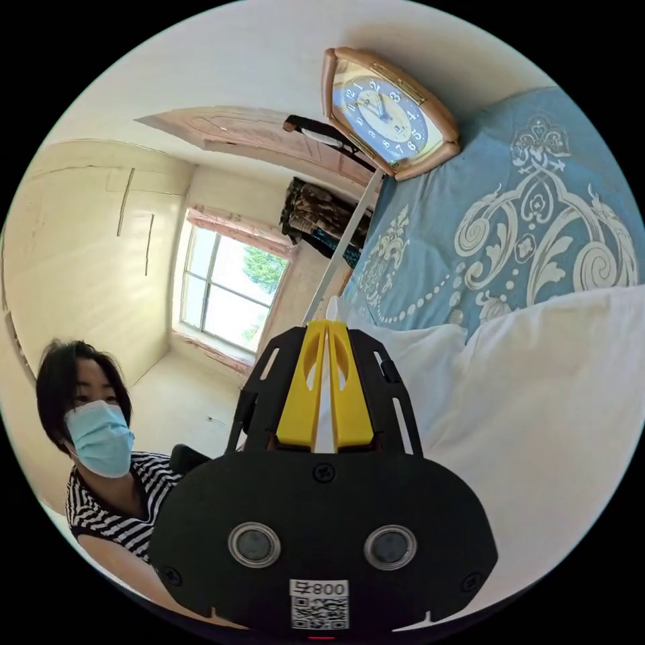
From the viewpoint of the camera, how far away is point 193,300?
3431 mm

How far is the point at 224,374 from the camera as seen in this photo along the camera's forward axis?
3.866 m

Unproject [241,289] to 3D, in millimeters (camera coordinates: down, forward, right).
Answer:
(-737, 3246, -1541)

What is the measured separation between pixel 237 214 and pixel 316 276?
5.322 ft

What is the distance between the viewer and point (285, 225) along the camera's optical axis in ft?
6.209

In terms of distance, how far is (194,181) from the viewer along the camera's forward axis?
214.0 cm

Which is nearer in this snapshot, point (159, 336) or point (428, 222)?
point (428, 222)

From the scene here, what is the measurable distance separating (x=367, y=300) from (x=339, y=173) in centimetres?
142.8

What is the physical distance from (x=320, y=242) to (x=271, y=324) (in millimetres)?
1809

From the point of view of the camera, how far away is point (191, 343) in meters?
3.482

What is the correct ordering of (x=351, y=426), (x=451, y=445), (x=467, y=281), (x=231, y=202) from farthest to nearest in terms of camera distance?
(x=231, y=202), (x=467, y=281), (x=451, y=445), (x=351, y=426)

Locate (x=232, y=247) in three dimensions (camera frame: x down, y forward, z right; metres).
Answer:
(-1.406, 2.839, -1.580)

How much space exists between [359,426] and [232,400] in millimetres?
4307

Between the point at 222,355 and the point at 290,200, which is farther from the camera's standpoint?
the point at 222,355

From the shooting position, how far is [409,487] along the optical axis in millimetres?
40

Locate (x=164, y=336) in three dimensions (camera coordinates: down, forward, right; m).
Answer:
(0.142, 3.333, -3.609)

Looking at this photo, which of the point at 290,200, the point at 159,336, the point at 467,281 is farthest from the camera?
the point at 159,336

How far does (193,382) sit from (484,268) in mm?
4623

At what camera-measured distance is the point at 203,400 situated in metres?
3.303

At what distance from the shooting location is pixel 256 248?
2.798 m

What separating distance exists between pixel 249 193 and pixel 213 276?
5.459ft

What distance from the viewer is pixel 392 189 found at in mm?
568
